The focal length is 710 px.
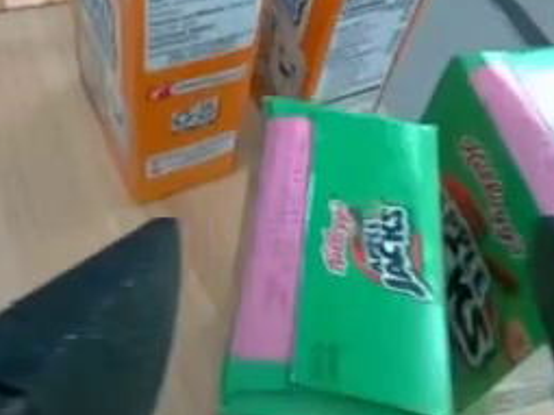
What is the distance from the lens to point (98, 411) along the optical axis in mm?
77

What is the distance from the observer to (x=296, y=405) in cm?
12.6

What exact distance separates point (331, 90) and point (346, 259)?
0.470ft

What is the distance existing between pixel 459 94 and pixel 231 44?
0.076 meters

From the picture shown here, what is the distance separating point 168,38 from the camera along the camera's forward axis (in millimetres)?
203

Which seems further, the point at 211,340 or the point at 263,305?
the point at 211,340

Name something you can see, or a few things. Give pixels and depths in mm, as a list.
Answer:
- cereal (344, 300): 135 mm

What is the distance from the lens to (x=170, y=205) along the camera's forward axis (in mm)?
281

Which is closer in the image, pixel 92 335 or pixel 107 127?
pixel 92 335

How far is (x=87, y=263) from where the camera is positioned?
90 millimetres

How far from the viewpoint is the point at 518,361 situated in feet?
0.571

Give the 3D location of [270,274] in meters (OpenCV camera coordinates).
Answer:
(-0.001, 0.012, 0.137)

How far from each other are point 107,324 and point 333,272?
0.066 metres

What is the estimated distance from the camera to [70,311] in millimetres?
76

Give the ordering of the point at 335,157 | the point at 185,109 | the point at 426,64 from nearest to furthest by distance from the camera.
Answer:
the point at 335,157, the point at 185,109, the point at 426,64

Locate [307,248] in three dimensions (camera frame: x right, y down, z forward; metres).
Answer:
(0.006, 0.008, 0.140)

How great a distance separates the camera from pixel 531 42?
71.04 inches

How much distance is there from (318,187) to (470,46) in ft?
5.709
